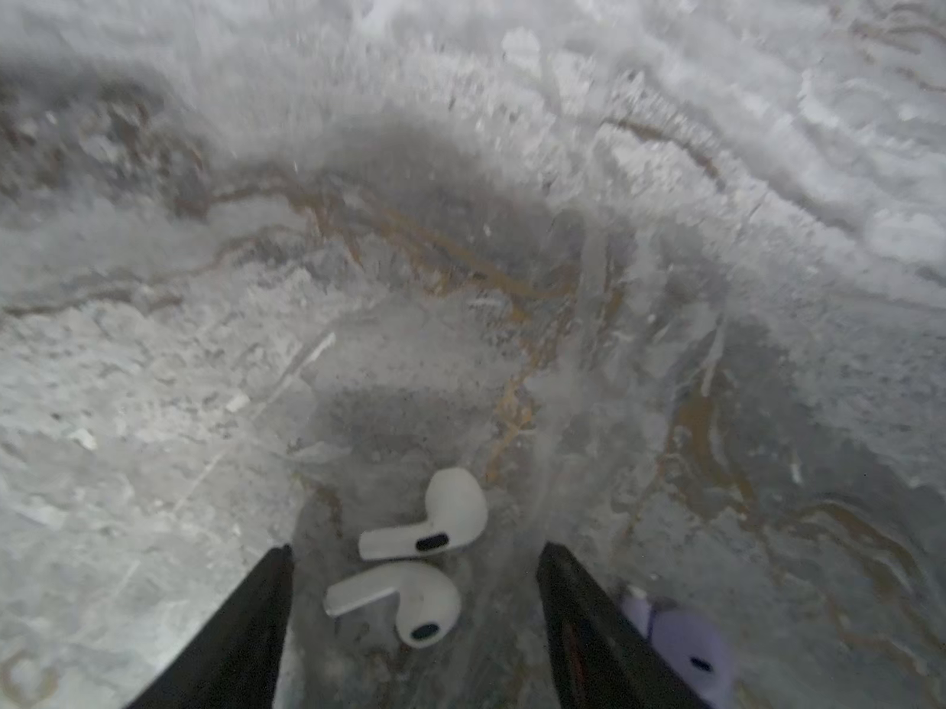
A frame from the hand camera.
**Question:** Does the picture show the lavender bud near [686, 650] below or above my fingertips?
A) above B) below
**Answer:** B

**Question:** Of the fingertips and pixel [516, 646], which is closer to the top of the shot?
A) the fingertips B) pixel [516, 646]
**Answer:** A

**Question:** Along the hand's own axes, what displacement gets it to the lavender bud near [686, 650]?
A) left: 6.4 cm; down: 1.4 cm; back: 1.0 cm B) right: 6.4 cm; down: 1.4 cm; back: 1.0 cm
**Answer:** B

